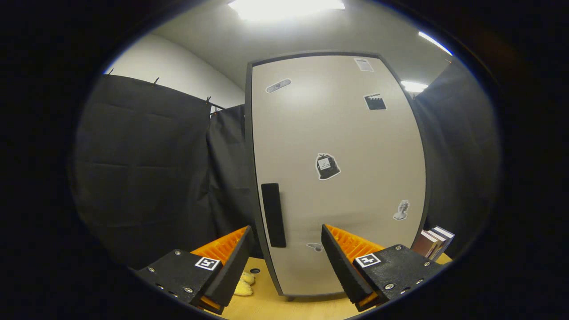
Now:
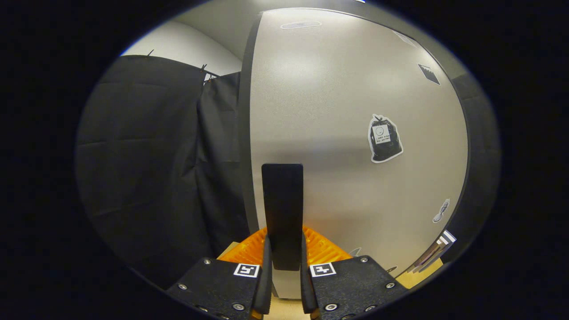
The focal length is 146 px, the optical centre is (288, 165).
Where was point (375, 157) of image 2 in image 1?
[321, 177]
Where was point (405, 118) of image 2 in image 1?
[341, 149]
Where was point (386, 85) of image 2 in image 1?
[328, 131]
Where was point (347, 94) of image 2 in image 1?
[302, 144]
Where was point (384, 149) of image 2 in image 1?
[326, 172]
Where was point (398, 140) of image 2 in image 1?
[336, 165]
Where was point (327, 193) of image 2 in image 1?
[296, 197]
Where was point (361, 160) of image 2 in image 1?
[312, 178]
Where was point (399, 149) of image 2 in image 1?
[337, 170]
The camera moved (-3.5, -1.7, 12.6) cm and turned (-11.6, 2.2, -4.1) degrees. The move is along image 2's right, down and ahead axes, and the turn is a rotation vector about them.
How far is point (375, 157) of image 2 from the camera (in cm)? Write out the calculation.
Same point in image 1: (321, 177)
Lens distortion: too large to triangulate
Estimated depth ≈ 11.8 cm
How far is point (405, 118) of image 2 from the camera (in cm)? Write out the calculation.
Same point in image 1: (341, 149)
Lens distortion: too large to triangulate
Estimated depth ≈ 10.6 cm
